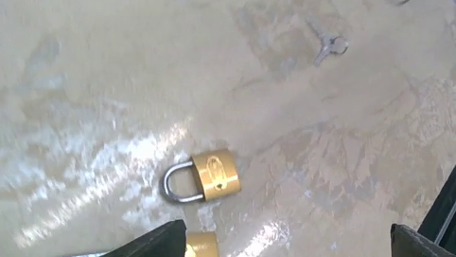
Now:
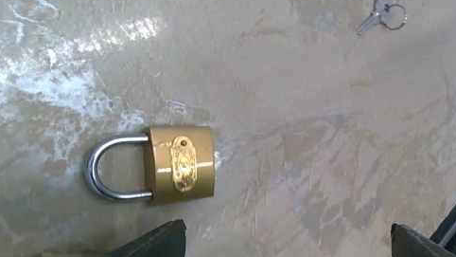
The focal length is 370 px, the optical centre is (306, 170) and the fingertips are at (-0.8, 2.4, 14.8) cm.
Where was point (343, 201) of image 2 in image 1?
[343, 182]
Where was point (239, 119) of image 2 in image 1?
[247, 141]
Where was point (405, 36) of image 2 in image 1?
[355, 55]
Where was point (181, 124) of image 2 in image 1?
[209, 151]
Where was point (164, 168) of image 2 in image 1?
[205, 179]
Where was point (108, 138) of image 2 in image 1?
[170, 168]
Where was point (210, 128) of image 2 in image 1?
[228, 150]
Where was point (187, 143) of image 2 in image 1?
[216, 160]
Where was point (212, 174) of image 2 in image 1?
[237, 178]
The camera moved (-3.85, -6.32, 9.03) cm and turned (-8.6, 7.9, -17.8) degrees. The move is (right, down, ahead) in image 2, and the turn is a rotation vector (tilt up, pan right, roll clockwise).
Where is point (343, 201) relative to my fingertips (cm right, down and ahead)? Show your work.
Same point in image 1: (343, 182)
Lens distortion: small
Without the rotation = (343, 182) rotated by (8.6, -7.9, 17.8) degrees = (296, 130)
Disparity in y = 130 − 201 = -71 px
Pixels from centre = 130 − 170 = -40 px
Depth = (focal length × move down − pixels from centre × move ahead) ÷ disparity = (370 × (-6.32) − (-40) × 9.03) ÷ (-71) = (-2338.4 − (-361.2)) ÷ (-71) = -1977.2 ÷ (-71) = 27.8 cm
Right of the camera = (x − centre x) × depth ÷ focal length = (343 − 306) × 27.8 ÷ 370 = 2.8 cm
Down from the camera = (y − centre y) × depth ÷ focal length = (201 − 170) × 27.8 ÷ 370 = 2.3 cm
Offset = (right, down, depth) − fingertips = (2.8, 2.3, 27.8) − (-0.8, 2.4, 14.8) = (3.6, -0.1, 13.0) cm
Between the fingers? no
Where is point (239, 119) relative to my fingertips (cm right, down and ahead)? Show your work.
Same point in image 1: (247, 141)
Lens distortion: small
Without the rotation = (247, 141) rotated by (8.6, -7.9, 17.8) degrees = (213, 57)
Disparity in y = 57 − 119 = -62 px
Pixels from centre = 57 − 170 = -113 px
Depth = (focal length × move down − pixels from centre × move ahead) ÷ disparity = (370 × (-6.32) − (-113) × 9.03) ÷ (-62) = (-2338.4 − (-1020.39)) ÷ (-62) = -1318.01 ÷ (-62) = 21.3 cm
Right of the camera = (x − centre x) × depth ÷ focal length = (239 − 306) × 21.3 ÷ 370 = -3.9 cm
Down from the camera = (y − centre y) × depth ÷ focal length = (119 − 170) × 21.3 ÷ 370 = -2.9 cm
Offset = (right, down, depth) − fingertips = (-3.9, -2.9, 21.3) − (-0.8, 2.4, 14.8) = (-3.1, -5.3, 6.5) cm
Between the fingers? no
